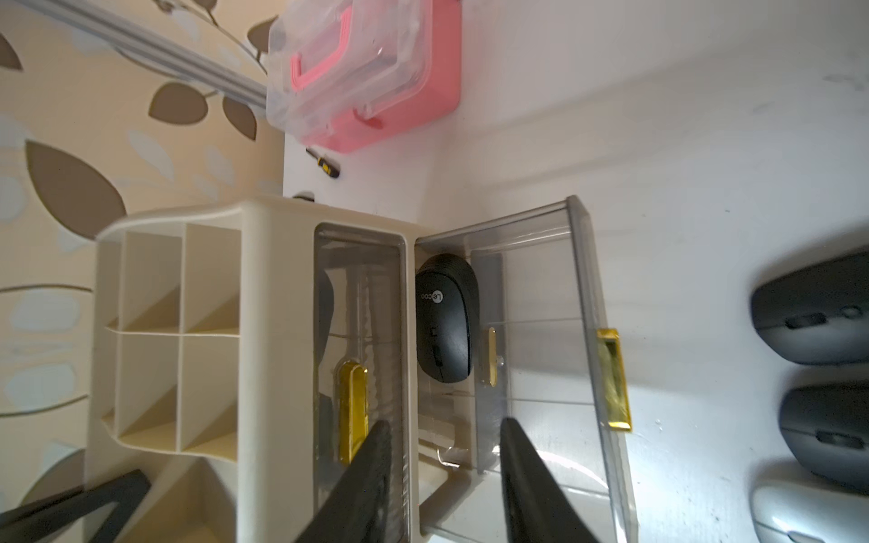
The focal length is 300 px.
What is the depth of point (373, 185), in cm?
45.6
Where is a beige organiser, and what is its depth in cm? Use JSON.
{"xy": [251, 295], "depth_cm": 13.0}
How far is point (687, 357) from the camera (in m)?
0.236
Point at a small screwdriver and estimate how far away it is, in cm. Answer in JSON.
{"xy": [330, 168], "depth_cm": 50.3}
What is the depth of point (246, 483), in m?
0.126
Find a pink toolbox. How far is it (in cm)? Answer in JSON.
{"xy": [363, 59], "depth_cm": 30.8}
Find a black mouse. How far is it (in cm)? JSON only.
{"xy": [448, 364], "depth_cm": 24.0}
